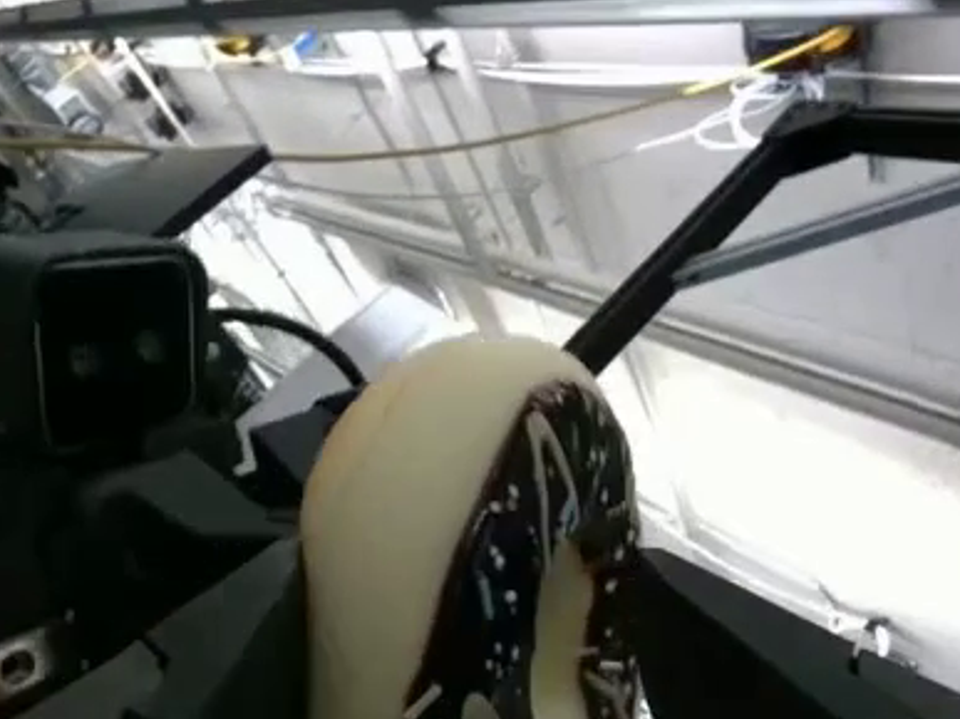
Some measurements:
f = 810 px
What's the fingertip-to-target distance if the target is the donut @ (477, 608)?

1.4 centimeters

